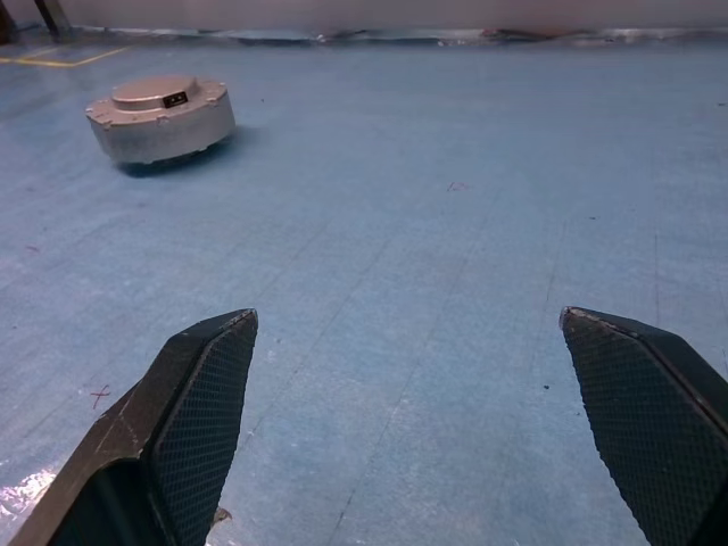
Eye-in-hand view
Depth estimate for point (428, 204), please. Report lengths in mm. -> 253
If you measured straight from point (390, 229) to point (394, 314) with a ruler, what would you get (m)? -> 0.065
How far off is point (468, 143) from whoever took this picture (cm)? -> 31.1
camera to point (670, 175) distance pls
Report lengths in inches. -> 9.7
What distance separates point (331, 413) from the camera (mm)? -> 152
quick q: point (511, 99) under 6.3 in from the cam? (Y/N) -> N
